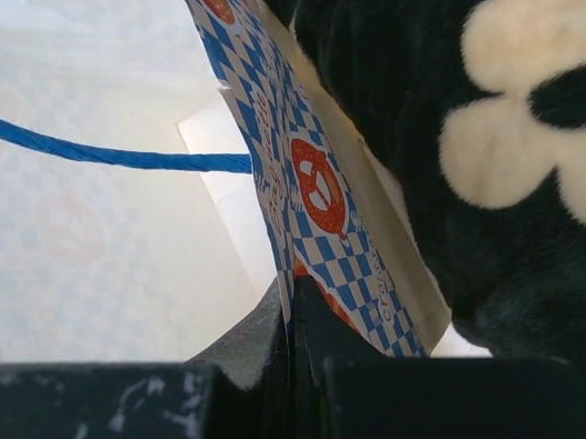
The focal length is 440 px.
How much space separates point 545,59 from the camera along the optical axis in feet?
0.462

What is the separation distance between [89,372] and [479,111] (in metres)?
0.160

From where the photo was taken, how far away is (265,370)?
0.244 feet

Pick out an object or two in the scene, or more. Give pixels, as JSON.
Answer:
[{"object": "checkered wall", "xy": [324, 195]}]

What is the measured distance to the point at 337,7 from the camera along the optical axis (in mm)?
225

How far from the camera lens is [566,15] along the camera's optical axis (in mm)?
136

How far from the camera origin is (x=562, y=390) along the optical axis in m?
0.033

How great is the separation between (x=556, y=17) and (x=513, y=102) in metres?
0.029

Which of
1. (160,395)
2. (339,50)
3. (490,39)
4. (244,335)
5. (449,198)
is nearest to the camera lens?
(160,395)

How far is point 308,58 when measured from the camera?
0.289 metres

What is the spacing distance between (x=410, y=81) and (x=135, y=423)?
18.1 cm

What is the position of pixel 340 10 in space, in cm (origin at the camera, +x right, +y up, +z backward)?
(2.4, 10.6, -22.2)

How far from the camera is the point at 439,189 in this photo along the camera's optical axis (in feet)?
0.592

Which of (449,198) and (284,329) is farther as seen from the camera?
(449,198)

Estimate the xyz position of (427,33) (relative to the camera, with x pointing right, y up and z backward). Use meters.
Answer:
(0.055, 0.075, -0.176)

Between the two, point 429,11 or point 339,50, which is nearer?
point 429,11

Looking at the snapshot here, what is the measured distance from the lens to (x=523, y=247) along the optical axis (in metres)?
0.153

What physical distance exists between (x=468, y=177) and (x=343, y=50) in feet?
0.344
